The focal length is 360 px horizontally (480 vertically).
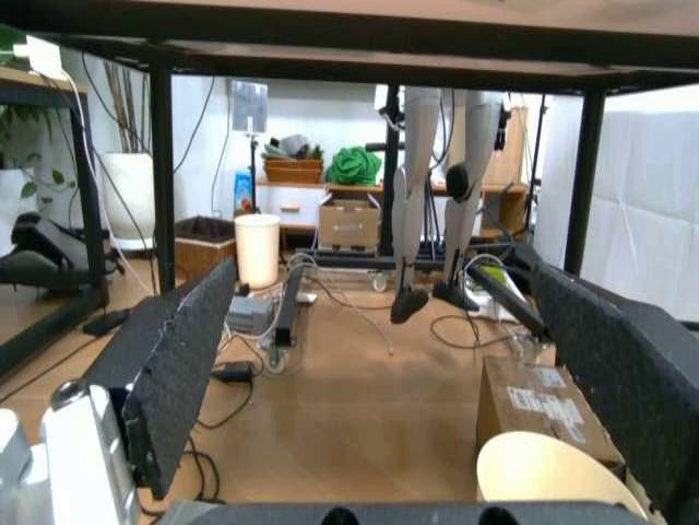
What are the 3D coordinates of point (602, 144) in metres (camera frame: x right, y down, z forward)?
(1.239, -0.444, 1.718)

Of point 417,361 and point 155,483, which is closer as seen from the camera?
point 155,483

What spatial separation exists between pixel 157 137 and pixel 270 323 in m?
0.76

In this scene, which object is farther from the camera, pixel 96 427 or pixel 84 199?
pixel 84 199

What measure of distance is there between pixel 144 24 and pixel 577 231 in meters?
1.09

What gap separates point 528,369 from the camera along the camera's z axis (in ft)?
2.99

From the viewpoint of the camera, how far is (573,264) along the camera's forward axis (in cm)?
103.0

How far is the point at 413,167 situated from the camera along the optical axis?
106.8 centimetres

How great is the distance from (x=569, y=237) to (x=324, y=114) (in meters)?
1.82

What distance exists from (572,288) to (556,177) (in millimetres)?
2315

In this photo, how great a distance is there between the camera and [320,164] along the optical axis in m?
2.24

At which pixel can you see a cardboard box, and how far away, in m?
[535,400], 0.801 m

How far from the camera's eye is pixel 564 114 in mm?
2010

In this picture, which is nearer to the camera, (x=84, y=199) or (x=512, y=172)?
(x=84, y=199)

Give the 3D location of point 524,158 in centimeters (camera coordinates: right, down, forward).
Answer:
(119.1, -54.7, 238.5)

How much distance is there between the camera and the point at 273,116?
2.48m

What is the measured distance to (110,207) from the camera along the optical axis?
2.11 meters

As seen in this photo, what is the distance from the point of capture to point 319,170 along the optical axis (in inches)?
88.33
